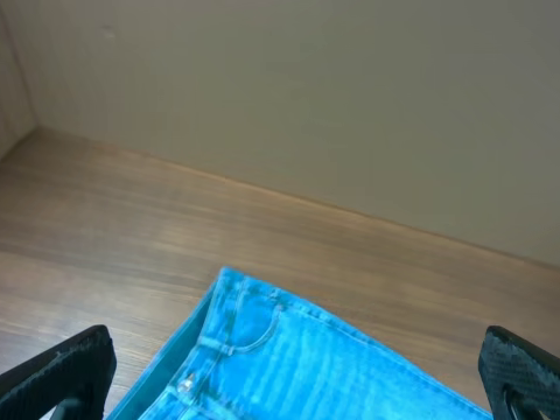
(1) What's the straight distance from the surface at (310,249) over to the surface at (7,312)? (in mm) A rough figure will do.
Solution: Just about 454 millimeters.
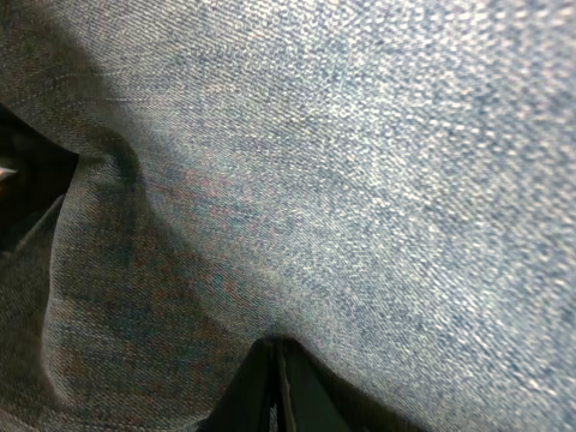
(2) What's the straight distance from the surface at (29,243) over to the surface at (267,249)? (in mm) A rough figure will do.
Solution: Just about 86 millimeters.
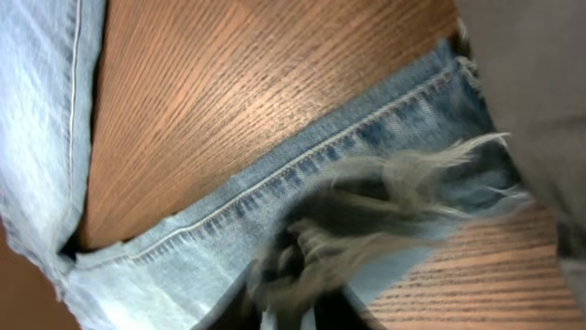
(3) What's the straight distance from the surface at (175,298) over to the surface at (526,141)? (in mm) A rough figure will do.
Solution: Just about 315 millimeters.
